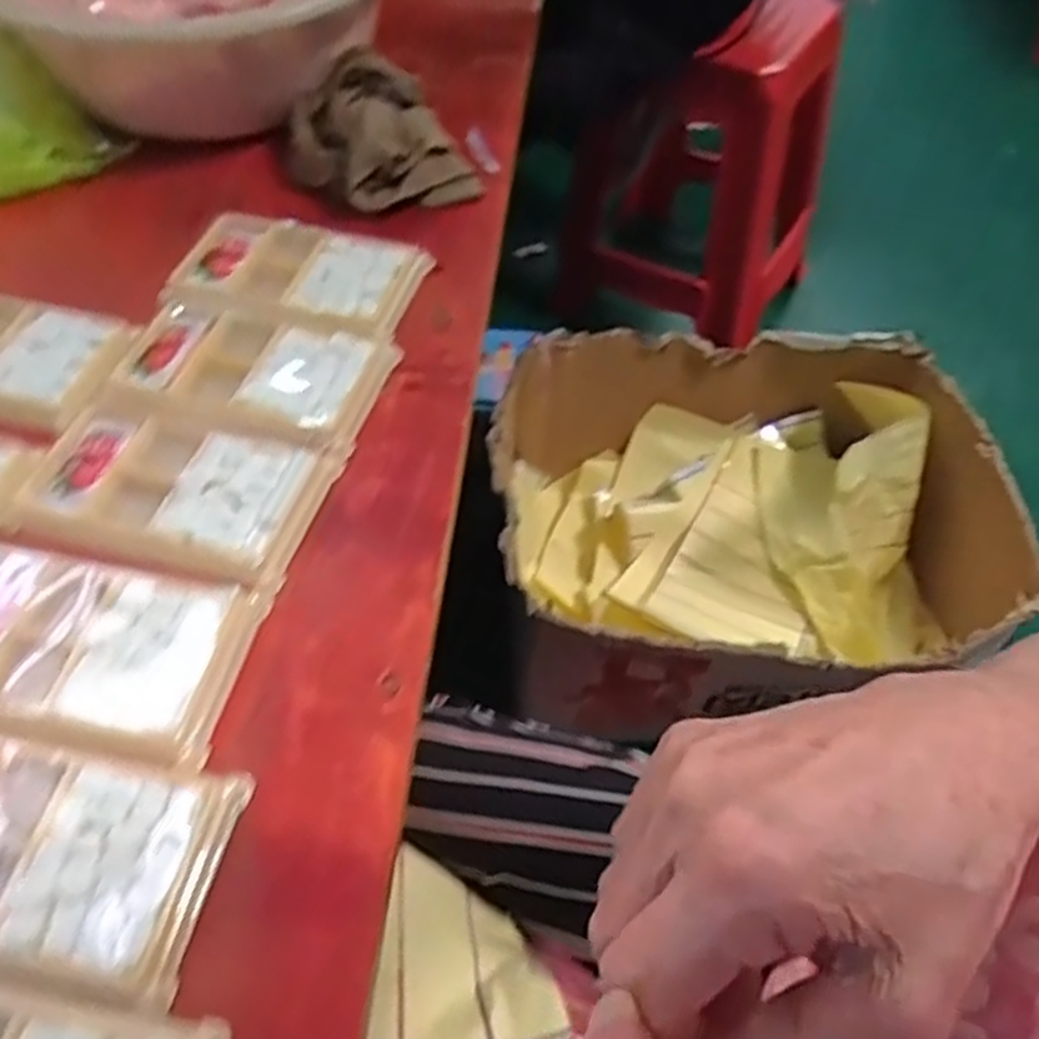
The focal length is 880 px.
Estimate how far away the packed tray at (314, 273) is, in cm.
50.0
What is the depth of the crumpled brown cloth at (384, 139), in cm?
54.6
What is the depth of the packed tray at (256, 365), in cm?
45.6
